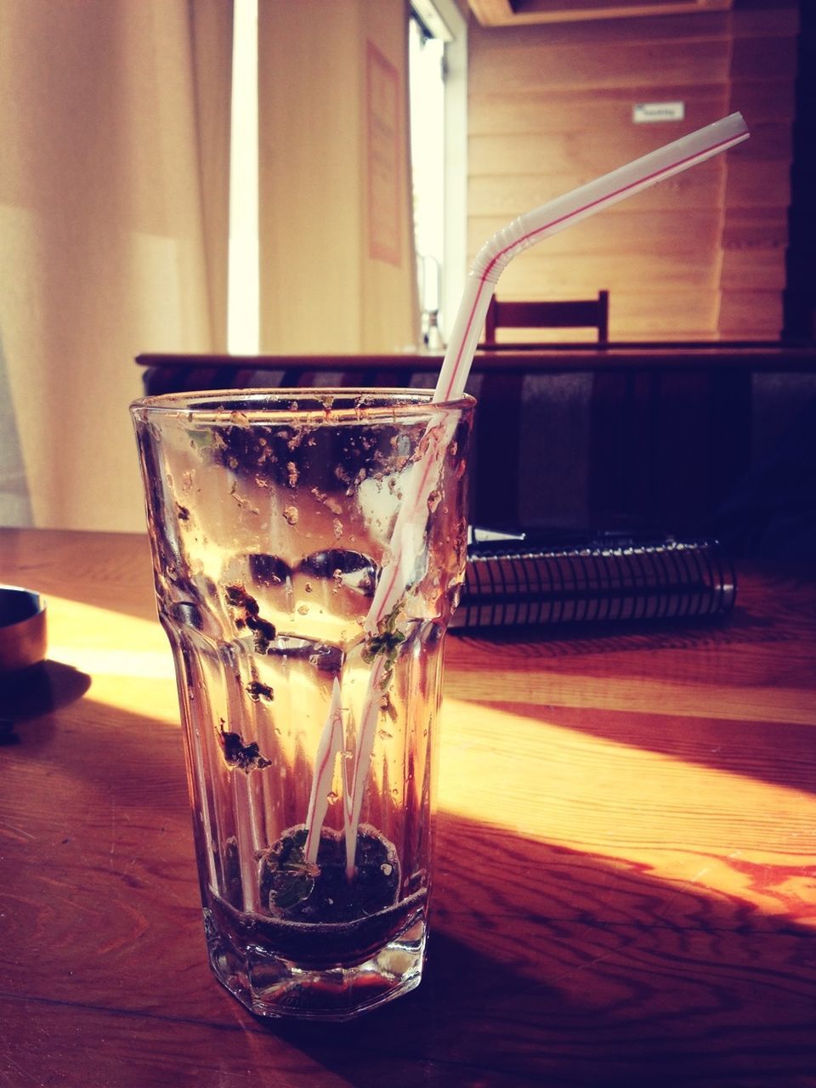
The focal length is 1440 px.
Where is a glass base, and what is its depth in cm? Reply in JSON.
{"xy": [314, 979], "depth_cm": 34.4}
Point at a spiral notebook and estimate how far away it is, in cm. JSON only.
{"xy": [592, 581], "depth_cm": 63.6}
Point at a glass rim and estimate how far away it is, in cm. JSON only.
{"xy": [299, 405], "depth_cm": 37.5}
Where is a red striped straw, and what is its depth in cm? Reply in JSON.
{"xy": [455, 391], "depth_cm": 34.7}
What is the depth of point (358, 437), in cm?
33.5
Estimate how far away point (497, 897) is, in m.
0.395
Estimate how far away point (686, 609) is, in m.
0.646
